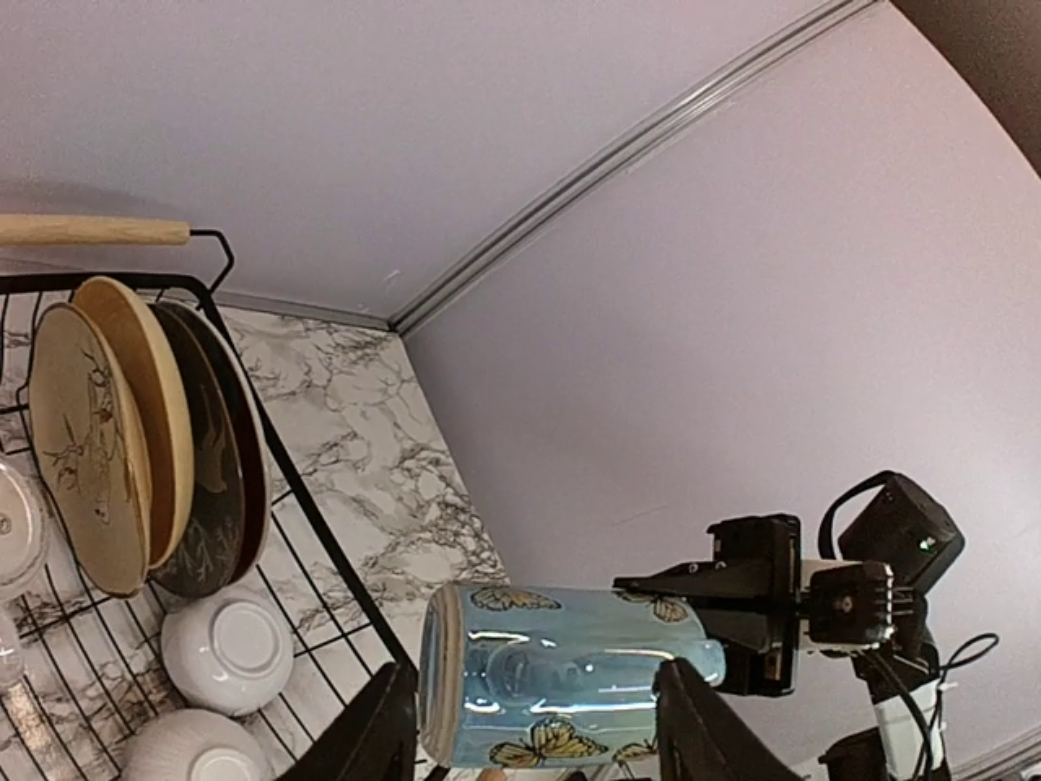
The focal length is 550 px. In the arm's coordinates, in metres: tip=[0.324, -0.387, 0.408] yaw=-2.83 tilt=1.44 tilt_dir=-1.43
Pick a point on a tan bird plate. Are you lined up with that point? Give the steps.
Tan bird plate: at (121, 316)
Going straight down, the gripper lands at: (90, 763)
Offset right in the image ≈ -0.140 m, after correcting for the viewing angle (in raw pixels, the point is right of the landing spot)
Offset up in the image ≈ 0.194 m
Image right, in the arm's axes = (cos(yaw), sin(yaw)) = (cos(-2.83), sin(-2.83)) = (-0.952, -0.307)
Image up, in the arm's axes = (-sin(yaw), cos(yaw)) = (0.307, -0.952)
Move = offset right * image right + offset up * image up = -0.140 * (-0.952, -0.307) + 0.194 * (0.307, -0.952) = (0.193, -0.142) m
New position = tip + move = (0.324, -0.387) + (0.193, -0.142) = (0.517, -0.529) m
Length of the move = sqrt(0.193^2 + (-0.142)^2) = 0.240 m
Lined up (within 0.02 m)? 0.240 >= 0.02, so no
